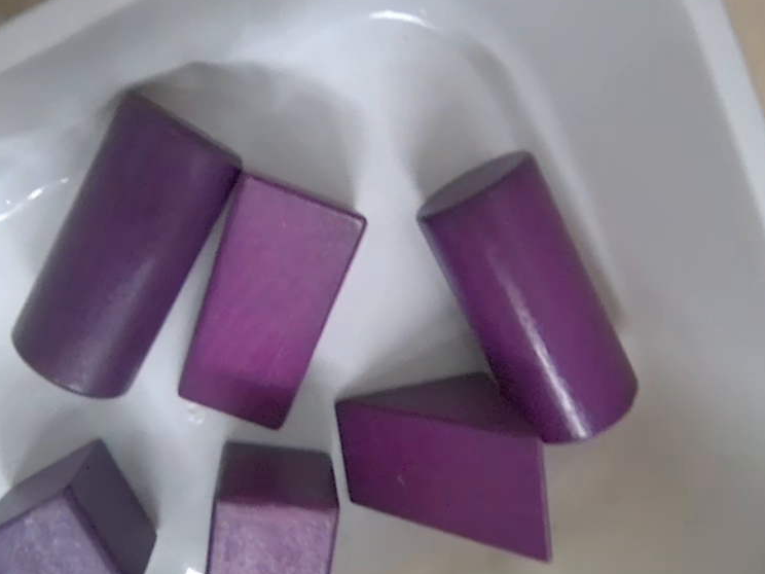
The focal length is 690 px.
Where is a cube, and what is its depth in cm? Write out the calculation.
Pixel: (272, 532)
Endpoints: (210, 527), (337, 540)
Apparent size = √((337 − 210)² + (540 − 527)²) = 128 px
Real size ≈ 2.9 cm
Distance = focal length × real size / apparent size = 690 × 2.9 / 128 = 15.6 cm
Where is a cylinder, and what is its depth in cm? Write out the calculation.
Pixel: (124, 245)
Endpoints: (61, 386), (186, 124)
Apparent size = √((186 − 61)² + (386 − 124)²) = 290 px
Real size ≈ 5.9 cm
Distance = focal length × real size / apparent size = 690 × 5.9 / 290 = 14.0 cm
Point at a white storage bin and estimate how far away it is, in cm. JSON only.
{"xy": [756, 126], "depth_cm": 11.1}
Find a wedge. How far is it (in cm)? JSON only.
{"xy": [444, 462], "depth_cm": 15.9}
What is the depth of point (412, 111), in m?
0.171
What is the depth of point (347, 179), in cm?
17.3
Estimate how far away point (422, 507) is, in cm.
16.7
